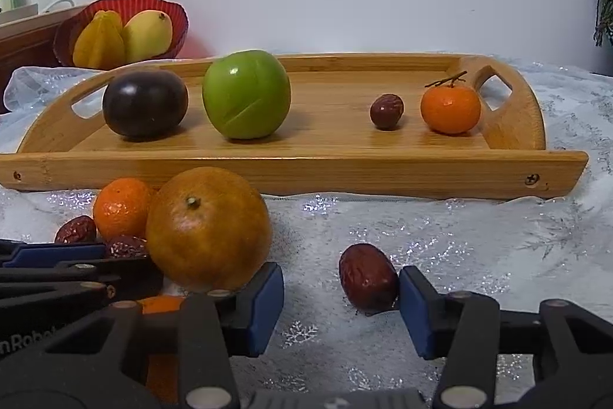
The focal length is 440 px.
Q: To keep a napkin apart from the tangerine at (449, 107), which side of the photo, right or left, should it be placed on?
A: left
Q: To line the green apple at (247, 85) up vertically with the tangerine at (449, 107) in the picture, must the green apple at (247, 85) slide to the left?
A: no
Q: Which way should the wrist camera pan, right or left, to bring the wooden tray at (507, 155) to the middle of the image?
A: right
